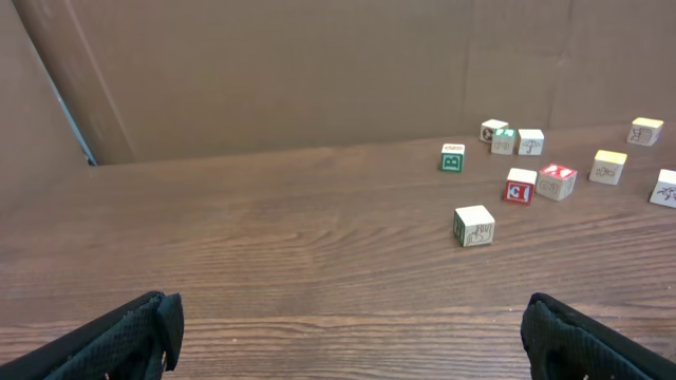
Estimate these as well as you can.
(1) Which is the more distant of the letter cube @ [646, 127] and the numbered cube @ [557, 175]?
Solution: The letter cube
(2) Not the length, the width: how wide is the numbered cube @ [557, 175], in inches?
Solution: 1.7 inches
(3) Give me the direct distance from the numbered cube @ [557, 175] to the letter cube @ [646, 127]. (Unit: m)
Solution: 0.219 meters
